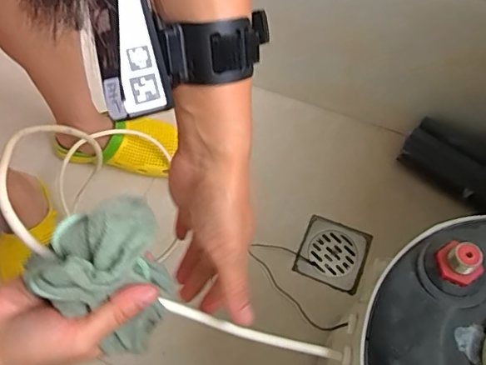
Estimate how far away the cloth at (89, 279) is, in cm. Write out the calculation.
Opposite edges: (57, 224), (165, 314)
Real size: about 9.0 cm
Size in the image = sqrt((165 - 57)^2 + (314 - 224)^2) = 141 px
Focal length: about 480 px
Distance = focal length * real size / size in the image = 480 * 9.0 / 141 = 30.6 cm
